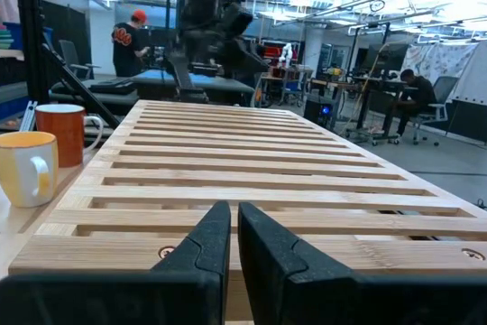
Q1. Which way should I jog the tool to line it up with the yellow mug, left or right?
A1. Left.

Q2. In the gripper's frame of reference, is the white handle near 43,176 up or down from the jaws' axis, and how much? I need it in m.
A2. Down by 0.115 meters.

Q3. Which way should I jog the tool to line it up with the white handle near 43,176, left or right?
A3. Left.

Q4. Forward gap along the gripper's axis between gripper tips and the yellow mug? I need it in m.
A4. 0.299 meters.

